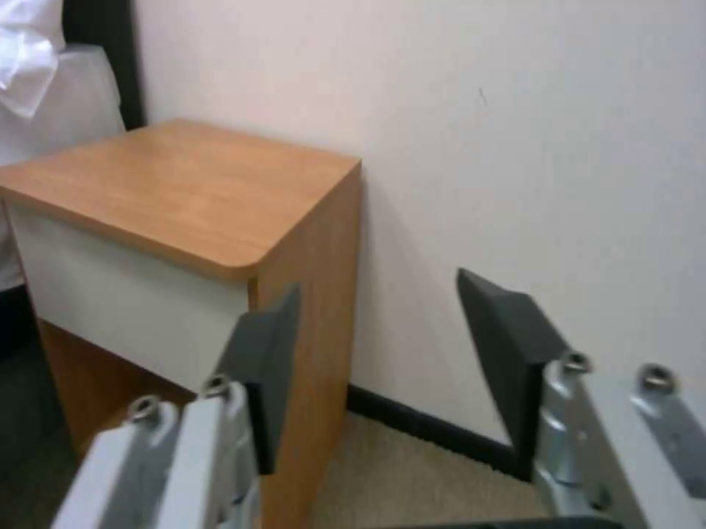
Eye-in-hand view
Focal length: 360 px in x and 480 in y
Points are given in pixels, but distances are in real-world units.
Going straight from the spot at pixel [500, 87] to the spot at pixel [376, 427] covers 553 mm.
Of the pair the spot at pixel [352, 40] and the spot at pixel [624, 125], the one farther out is the spot at pixel [352, 40].
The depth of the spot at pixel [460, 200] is 586 mm.
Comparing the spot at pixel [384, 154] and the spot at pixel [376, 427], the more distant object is the spot at pixel [376, 427].
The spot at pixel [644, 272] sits 528 mm from the camera.
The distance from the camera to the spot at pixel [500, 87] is 514 mm.
